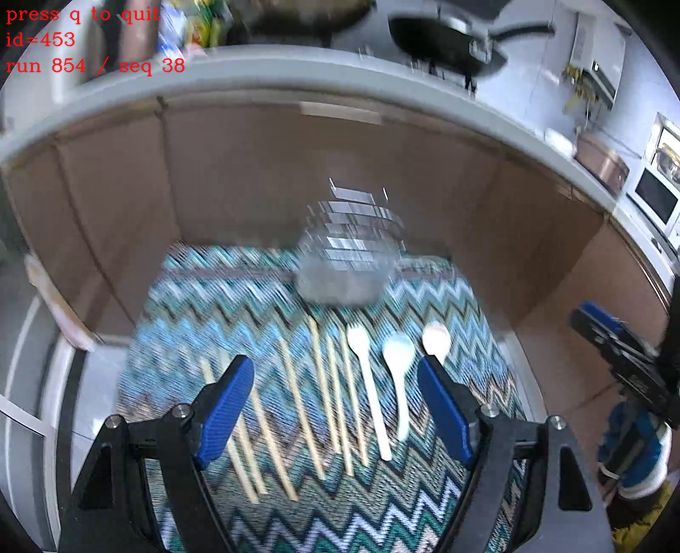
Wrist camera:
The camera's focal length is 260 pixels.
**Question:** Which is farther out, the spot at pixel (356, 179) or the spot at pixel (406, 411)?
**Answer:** the spot at pixel (356, 179)

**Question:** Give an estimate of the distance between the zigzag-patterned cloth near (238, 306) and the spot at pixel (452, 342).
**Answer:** 0.347 meters

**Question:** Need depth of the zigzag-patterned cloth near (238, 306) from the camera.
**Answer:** 0.372 meters

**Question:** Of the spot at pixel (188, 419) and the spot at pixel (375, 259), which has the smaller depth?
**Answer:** the spot at pixel (188, 419)

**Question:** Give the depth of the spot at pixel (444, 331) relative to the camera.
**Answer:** 0.387 meters

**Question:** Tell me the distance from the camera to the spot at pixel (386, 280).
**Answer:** 0.383 meters

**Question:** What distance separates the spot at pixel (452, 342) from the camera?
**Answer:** 0.397 meters

